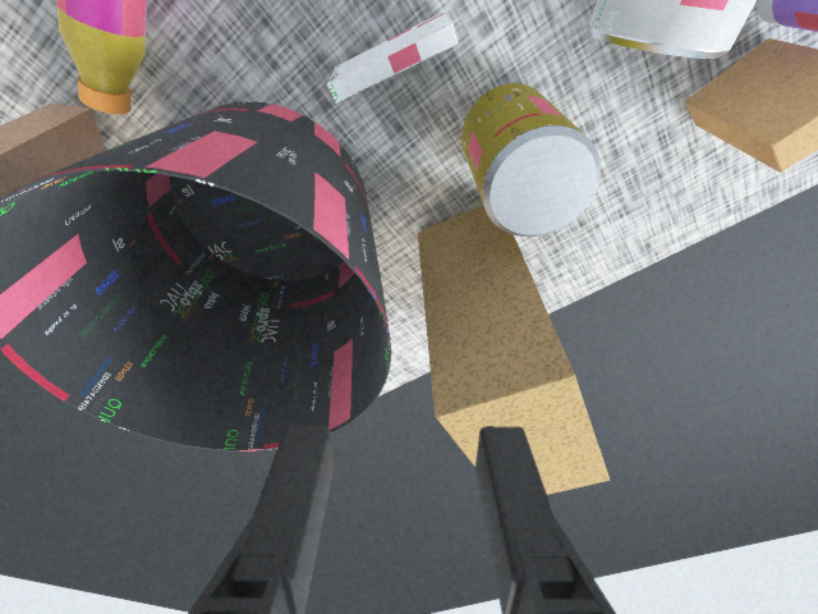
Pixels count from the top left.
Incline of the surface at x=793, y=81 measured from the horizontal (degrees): 90 degrees
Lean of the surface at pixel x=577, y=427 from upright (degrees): 90 degrees
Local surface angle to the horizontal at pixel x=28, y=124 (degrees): 90 degrees
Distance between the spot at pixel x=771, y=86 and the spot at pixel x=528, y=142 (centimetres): 18.9 centimetres
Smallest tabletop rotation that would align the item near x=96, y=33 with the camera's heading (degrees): 27 degrees
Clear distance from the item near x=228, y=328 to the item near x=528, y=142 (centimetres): 7.8 centimetres
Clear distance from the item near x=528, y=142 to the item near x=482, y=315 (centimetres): 2.2 centimetres
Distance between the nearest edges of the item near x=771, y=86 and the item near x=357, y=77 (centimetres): 20.0 centimetres
